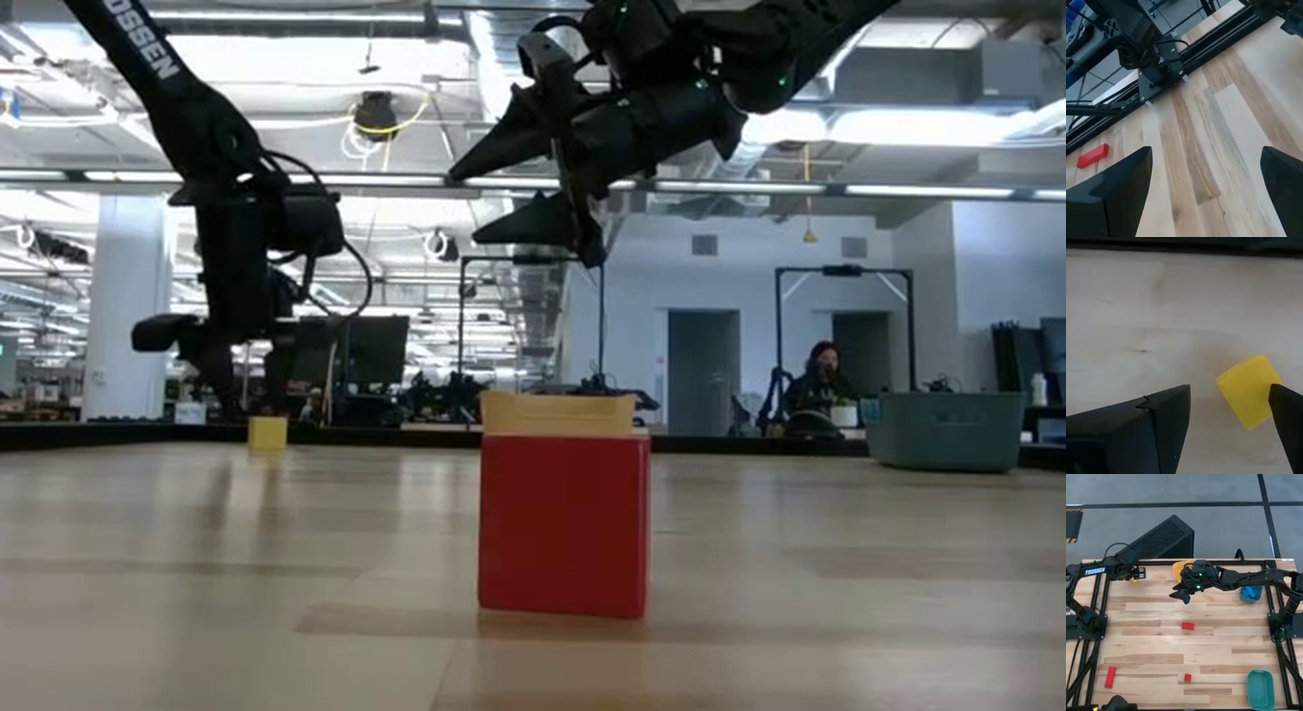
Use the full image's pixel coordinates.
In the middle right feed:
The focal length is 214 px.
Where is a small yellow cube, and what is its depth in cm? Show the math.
Pixel: (1246, 398)
Edge pixels: (1230, 405), (1278, 374)
Apparent size = √((1278 − 1230)² + (405 − 374)²) = 57 px
Actual size ≈ 3.1 cm
Distance from the camera = focal length × actual size / apparent size = 214 × 3.1 / 57 = 11.6 cm
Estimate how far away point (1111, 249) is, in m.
0.135
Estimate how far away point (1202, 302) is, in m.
0.137
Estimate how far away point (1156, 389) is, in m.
0.136
